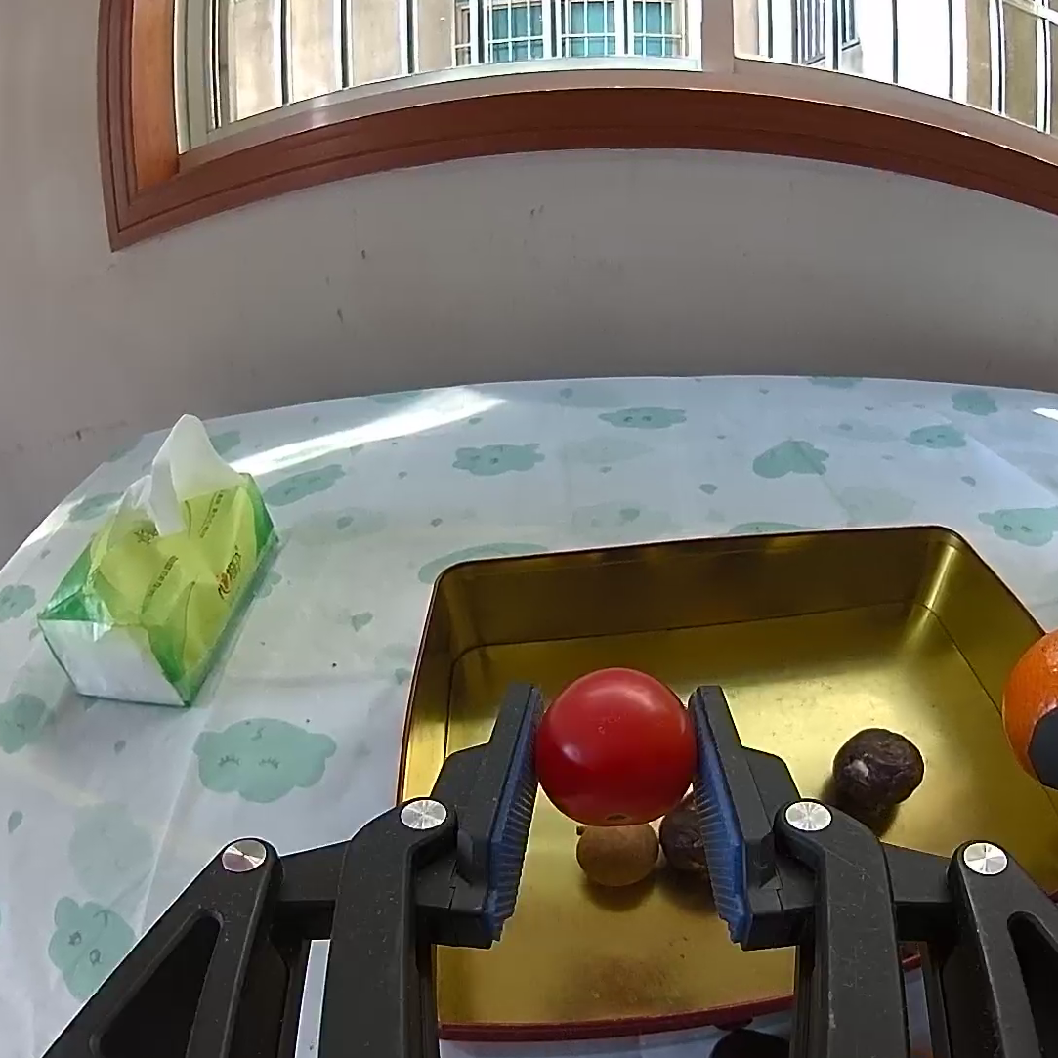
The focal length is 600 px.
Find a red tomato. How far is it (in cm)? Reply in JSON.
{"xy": [614, 746], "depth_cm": 10.0}
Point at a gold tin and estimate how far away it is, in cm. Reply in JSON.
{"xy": [707, 586], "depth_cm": 26.2}
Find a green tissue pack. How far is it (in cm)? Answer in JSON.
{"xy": [164, 601], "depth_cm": 22.1}
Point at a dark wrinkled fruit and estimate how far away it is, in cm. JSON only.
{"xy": [878, 767], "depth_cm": 18.4}
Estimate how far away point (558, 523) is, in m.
0.352
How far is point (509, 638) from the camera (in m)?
0.263
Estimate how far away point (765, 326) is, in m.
0.620
